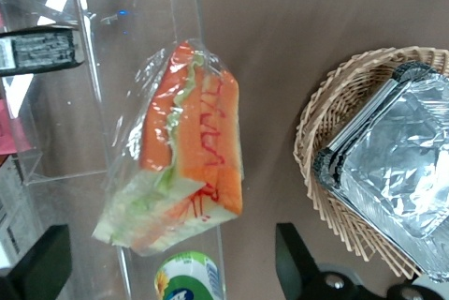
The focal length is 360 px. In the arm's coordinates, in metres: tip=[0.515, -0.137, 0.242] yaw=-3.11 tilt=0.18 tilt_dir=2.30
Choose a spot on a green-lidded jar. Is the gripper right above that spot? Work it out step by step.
Green-lidded jar: pixel (189, 290)
Spot straight below the gripper: (174, 214)
Offset right in the image ≈ 0.009 m
Offset up in the image ≈ -0.094 m
Image right, in the arm's axes = (cos(yaw), sin(yaw)) = (cos(-3.11), sin(-3.11)) = (-1.000, -0.032)
Image up, in the arm's axes = (-sin(yaw), cos(yaw)) = (0.032, -1.000)
Move = offset right · image right + offset up · image up = 0.009 · (-1.000, -0.032) + (-0.094) · (0.032, -1.000) = (-0.012, 0.094) m
New position = tip + move = (0.515, -0.137) + (-0.012, 0.094) = (0.503, -0.043) m
Length of the move = √((-0.012)² + 0.094²) = 0.095 m
Lined up (within 0.02 m)? 0.095 ≥ 0.02, so no
